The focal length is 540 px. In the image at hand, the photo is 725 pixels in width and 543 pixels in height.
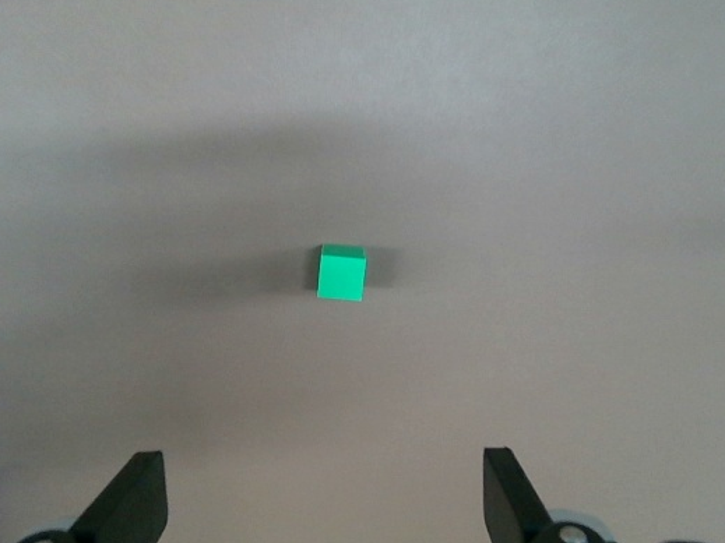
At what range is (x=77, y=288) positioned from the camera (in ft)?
1.49

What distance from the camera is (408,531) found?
0.54 m

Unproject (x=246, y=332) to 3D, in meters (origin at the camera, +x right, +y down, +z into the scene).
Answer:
(-0.101, 0.053, 0.472)

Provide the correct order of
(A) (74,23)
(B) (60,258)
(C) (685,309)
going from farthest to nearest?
(C) (685,309)
(B) (60,258)
(A) (74,23)

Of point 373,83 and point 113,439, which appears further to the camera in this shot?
point 113,439

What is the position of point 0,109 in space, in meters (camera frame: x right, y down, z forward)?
(-0.279, -0.125, 0.409)

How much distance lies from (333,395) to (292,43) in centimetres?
30.0

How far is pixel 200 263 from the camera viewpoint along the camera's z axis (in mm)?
452

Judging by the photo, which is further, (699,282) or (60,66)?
(699,282)

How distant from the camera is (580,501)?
1.764 ft

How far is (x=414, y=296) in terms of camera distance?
468 mm

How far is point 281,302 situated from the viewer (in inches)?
18.30

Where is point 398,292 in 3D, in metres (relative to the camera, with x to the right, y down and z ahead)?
(0.031, 0.018, 0.466)

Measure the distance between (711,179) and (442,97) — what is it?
0.24m

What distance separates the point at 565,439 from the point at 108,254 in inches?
17.50

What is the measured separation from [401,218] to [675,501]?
1.326 feet

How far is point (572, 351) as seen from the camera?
48.8 cm

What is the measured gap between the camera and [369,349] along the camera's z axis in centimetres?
48.1

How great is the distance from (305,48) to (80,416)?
1.247 ft

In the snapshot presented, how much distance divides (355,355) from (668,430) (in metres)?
0.31

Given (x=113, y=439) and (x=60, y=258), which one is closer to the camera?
(x=60, y=258)

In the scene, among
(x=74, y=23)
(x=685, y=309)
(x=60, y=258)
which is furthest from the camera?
(x=685, y=309)

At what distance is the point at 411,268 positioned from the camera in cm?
46.0
